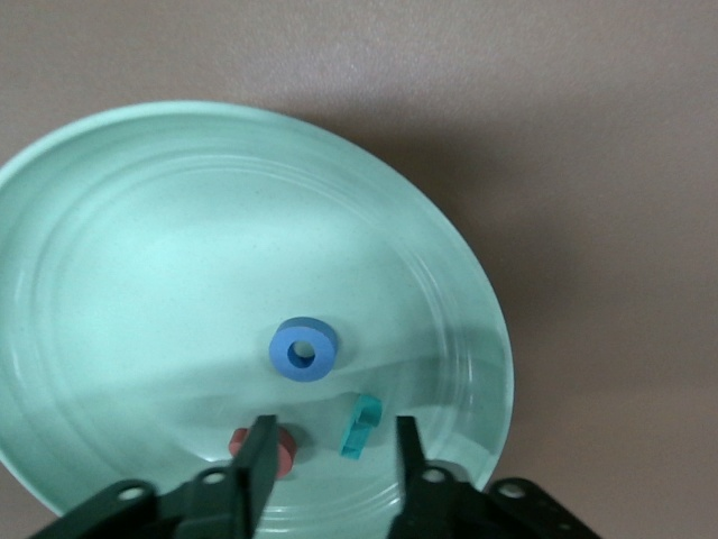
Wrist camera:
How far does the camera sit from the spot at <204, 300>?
6.2 inches or so.
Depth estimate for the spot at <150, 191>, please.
5.5 inches.
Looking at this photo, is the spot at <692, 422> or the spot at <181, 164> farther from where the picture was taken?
That would be the spot at <692, 422>.
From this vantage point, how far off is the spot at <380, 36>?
The depth is 5.2 inches.
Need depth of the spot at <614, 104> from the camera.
That's 5.4 inches.
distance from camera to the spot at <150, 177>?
About 5.4 inches.
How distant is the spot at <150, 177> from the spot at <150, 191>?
My estimate is 0.2 inches.
